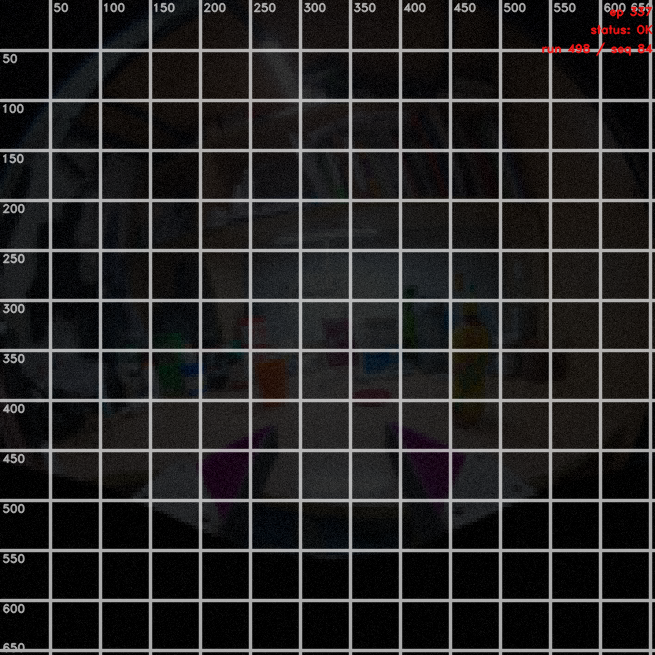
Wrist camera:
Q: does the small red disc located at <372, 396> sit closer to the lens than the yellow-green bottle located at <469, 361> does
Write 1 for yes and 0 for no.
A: 0
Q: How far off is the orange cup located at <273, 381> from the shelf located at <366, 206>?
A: 478 mm
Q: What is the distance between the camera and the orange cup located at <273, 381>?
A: 551 mm
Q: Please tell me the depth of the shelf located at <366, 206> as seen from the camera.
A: 587 mm
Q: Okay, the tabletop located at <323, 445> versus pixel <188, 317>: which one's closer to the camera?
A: the tabletop located at <323, 445>
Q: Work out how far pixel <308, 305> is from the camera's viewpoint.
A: 1024 mm
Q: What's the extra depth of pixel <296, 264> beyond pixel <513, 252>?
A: 341 mm
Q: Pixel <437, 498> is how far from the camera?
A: 69 mm
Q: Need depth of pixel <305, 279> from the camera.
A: 1008 mm
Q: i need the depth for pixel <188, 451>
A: 349 mm
